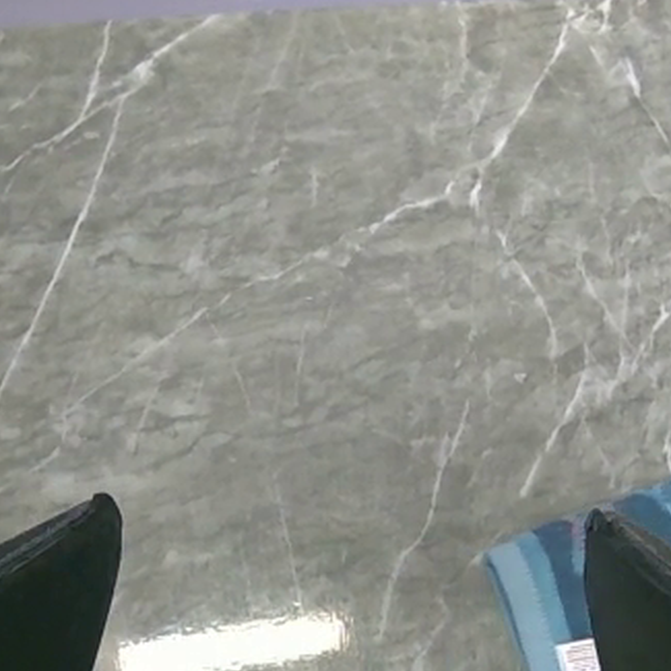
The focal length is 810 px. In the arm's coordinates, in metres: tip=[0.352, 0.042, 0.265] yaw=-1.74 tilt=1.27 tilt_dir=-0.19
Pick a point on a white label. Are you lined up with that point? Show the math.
White label: pixel (579, 659)
Where the gripper would land if lowered vertically: (333, 669)
Gap right in the picture ≈ 0.114 m
Gap up in the picture ≈ 0.004 m
Picture right, in the arm's axes = (cos(yaw), sin(yaw)) = (cos(-1.74), sin(-1.74)) = (-0.168, -0.986)
Picture up, in the arm's axes = (-sin(yaw), cos(yaw)) = (0.986, -0.168)
Move = gap right · picture right + gap up · picture up = 0.114 · (-0.168, -0.986) + 0.004 · (0.986, -0.168) = (-0.015, -0.113) m
Target = tip + move = (0.352, 0.042) + (-0.015, -0.113) = (0.337, -0.071) m
Distance to move = √((-0.015)² + (-0.113)²) = 0.114 m
Lined up (within 0.02 m)? 0.114 ≥ 0.02, so no
